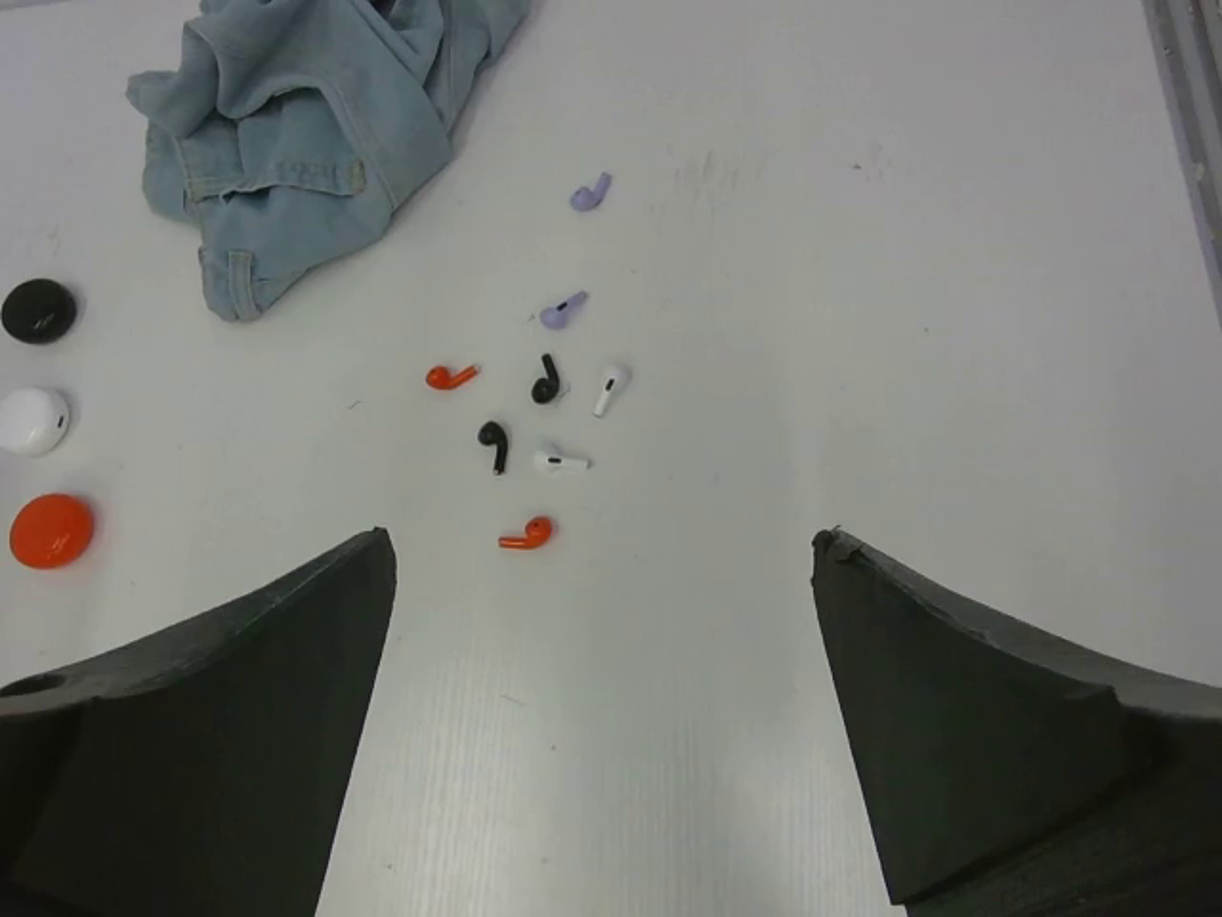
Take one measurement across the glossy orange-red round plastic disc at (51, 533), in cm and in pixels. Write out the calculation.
Actual size ≈ 4.6 cm
Opposite edges: (51, 495), (51, 568)
Size in pixels = 568 - 495 = 73 px
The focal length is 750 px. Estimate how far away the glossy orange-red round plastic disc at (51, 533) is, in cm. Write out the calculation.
Distance = focal length · actual size / size in pixels = 750 · 4.6 / 73 = 47.3 cm
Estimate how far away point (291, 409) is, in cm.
48.2
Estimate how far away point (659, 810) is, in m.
0.377
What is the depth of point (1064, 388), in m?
0.406
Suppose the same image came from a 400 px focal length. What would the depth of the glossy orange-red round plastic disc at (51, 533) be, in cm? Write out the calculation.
Distance = focal length · actual size / size in pixels = 400 · 4.6 / 73 = 25.2 cm
